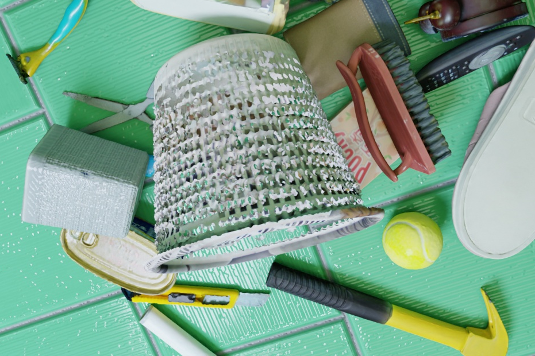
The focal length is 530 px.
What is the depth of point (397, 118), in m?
0.510
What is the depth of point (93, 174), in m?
0.548
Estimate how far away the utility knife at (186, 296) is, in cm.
66.9
